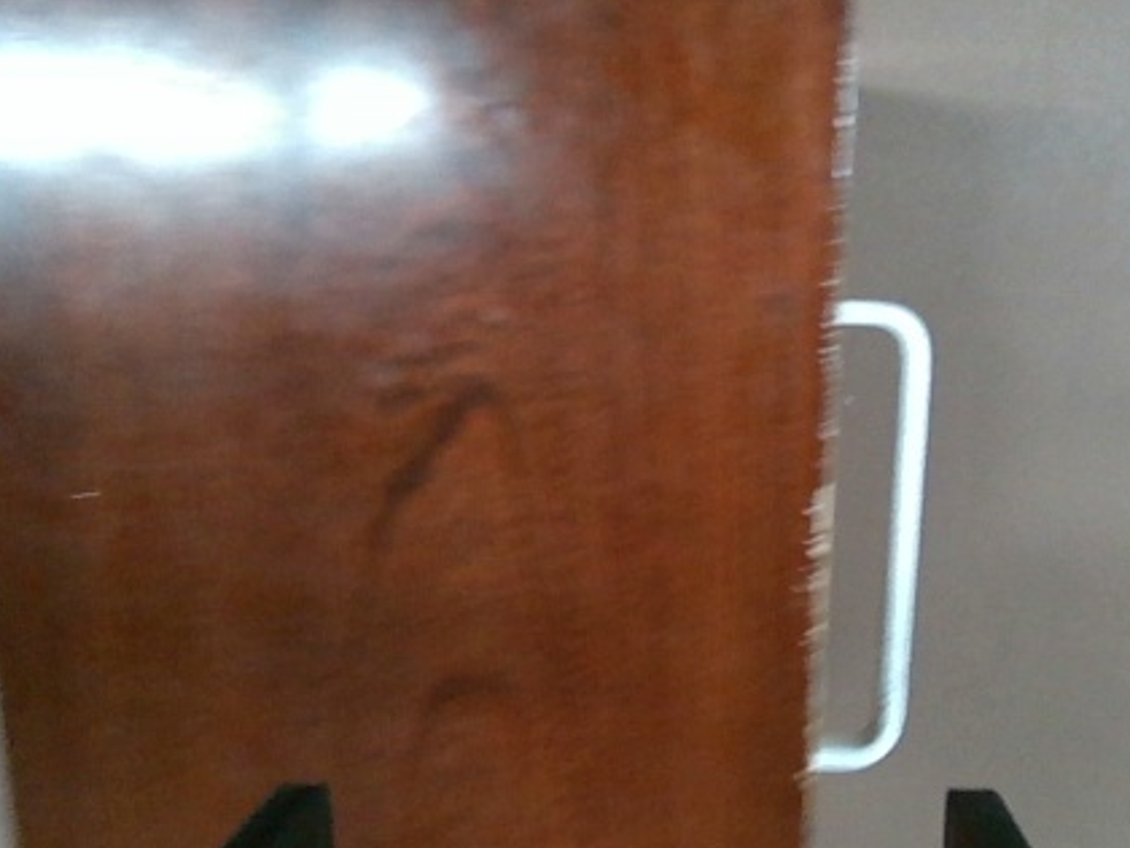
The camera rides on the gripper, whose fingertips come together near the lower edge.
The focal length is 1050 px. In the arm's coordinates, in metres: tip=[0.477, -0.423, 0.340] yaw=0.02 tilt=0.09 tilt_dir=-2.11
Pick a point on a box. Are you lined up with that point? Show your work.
Box: pixel (399, 493)
Where the gripper would land: (691, 582)
Error right in the picture: about -0.084 m
Error up in the picture: about 0.027 m
Picture right, in the arm's axes = (cos(yaw), sin(yaw)) = (cos(0.02), sin(0.02)) = (1.000, 0.020)
Picture up, in the arm's axes = (-sin(yaw), cos(yaw)) = (-0.020, 1.000)
Move = error right * picture right + error up * picture up = -0.084 * (1.000, 0.020) + 0.027 * (-0.020, 1.000) = (-0.085, 0.025) m
Target = tip + move = (0.477, -0.423) + (-0.085, 0.025) = (0.392, -0.398) m
Length of the move = sqrt((-0.085)^2 + 0.025^2) = 0.089 m
Lined up (within 0.02 m)? 0.089 >= 0.02, so no
